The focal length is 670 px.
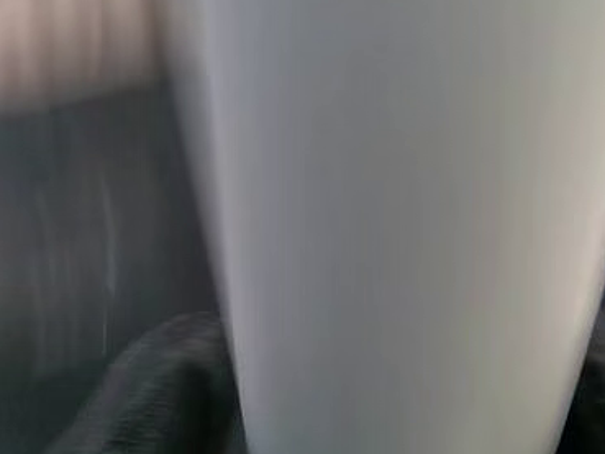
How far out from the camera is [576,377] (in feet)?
0.214

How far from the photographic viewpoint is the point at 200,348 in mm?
76

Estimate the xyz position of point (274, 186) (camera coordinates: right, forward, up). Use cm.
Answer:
(-0.2, 5.5, 0.3)

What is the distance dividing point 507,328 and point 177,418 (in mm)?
34

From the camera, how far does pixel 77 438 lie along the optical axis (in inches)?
2.56

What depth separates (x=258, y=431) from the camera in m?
0.067

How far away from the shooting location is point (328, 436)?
0.061 metres

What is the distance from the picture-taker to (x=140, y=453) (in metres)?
0.063

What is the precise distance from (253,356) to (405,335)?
0.016 meters

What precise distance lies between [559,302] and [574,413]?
0.047 ft

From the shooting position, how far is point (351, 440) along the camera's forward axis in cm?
6.0

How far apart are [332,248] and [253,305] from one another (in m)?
0.010

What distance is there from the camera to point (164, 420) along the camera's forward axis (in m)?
0.067

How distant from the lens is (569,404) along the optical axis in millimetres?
66

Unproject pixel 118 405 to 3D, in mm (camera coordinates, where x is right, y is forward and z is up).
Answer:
(-19, 68, -19)

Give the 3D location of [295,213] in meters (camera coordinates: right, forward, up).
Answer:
(-0.001, 0.054, 0.001)
